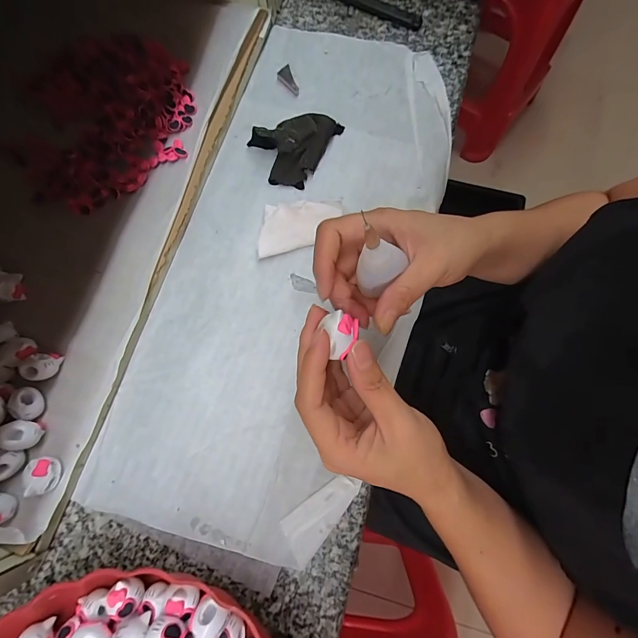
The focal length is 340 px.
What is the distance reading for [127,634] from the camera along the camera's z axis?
21.2 cm

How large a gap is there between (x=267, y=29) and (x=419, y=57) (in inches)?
6.78

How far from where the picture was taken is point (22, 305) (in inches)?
11.55

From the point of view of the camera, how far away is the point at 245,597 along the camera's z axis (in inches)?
9.91

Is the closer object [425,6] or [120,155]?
[120,155]

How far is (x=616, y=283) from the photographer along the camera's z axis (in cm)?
20.1

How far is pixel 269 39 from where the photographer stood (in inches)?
14.99

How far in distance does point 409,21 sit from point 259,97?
197 millimetres

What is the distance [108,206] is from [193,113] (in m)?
0.125

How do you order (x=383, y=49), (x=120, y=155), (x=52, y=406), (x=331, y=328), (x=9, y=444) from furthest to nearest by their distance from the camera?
1. (x=383, y=49)
2. (x=120, y=155)
3. (x=52, y=406)
4. (x=9, y=444)
5. (x=331, y=328)

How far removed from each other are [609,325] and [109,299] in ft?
1.204

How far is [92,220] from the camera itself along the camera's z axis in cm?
30.9

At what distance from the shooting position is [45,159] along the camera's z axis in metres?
0.322

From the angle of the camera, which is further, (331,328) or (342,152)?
(342,152)

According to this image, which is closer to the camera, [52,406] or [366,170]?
[52,406]

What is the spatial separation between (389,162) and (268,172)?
0.120 m

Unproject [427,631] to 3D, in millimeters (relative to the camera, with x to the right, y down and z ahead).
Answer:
(167, 480, 517)

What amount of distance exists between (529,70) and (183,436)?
4.899ft

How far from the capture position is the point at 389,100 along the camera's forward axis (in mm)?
357

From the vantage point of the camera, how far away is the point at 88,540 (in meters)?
0.264

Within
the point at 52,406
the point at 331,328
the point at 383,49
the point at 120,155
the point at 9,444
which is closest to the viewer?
the point at 331,328

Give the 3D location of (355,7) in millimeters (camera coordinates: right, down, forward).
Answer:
(42, -361, 387)

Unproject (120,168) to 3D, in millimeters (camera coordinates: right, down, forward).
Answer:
(-188, -142, 318)
